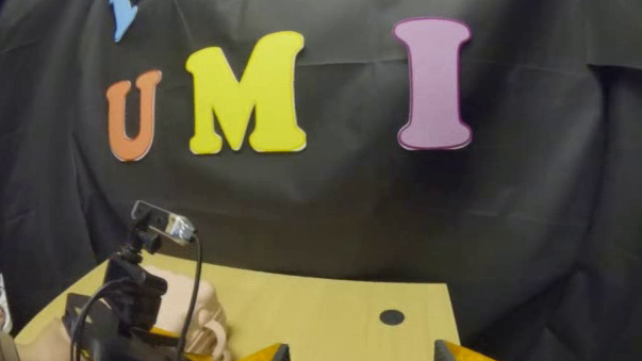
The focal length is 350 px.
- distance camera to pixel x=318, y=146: 77.0 centimetres
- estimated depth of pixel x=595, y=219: 63.3 centimetres
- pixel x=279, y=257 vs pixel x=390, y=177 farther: pixel x=279, y=257
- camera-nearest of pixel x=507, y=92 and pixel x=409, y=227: pixel x=507, y=92
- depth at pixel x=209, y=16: 81.0 centimetres
